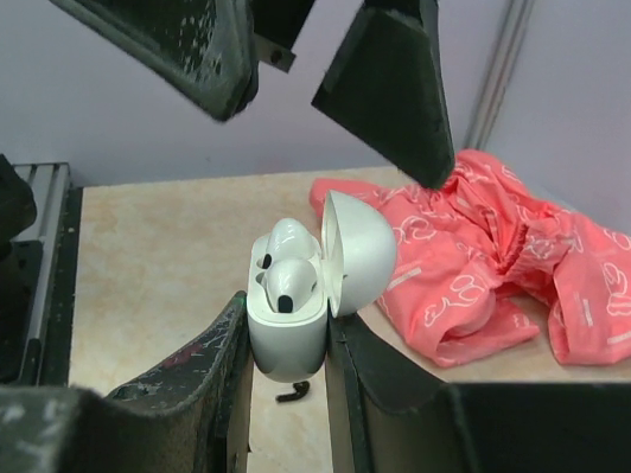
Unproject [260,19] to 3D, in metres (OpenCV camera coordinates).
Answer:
(-0.023, -0.088, 0.188)

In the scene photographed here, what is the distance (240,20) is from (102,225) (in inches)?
21.67

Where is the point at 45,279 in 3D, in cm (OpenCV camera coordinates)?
(-28.9, 4.6, 48.9)

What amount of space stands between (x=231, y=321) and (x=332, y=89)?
118 mm

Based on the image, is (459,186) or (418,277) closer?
(418,277)

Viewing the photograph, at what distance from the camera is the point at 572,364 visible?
1.531ft

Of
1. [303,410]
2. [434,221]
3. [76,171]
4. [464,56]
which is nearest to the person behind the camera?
[303,410]

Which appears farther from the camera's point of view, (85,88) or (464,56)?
(464,56)

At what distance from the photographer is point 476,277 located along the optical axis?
1.495 feet

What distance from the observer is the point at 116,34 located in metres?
0.115

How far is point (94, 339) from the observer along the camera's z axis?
43.1 centimetres

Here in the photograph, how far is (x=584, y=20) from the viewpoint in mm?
693

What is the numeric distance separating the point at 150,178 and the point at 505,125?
64.6 cm

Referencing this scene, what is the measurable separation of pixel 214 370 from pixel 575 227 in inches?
20.40

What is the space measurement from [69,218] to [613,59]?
0.780 m

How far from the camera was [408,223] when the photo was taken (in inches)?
19.73

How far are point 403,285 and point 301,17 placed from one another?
12.94 inches

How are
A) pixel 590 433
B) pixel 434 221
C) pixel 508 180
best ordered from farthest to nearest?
pixel 508 180
pixel 434 221
pixel 590 433

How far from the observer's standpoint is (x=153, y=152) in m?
0.732

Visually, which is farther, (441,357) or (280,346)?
(441,357)

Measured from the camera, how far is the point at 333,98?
0.638 ft

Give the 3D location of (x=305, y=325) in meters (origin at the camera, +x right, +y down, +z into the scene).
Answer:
(-0.002, 0.021, 0.108)

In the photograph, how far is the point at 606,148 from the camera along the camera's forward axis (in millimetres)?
684
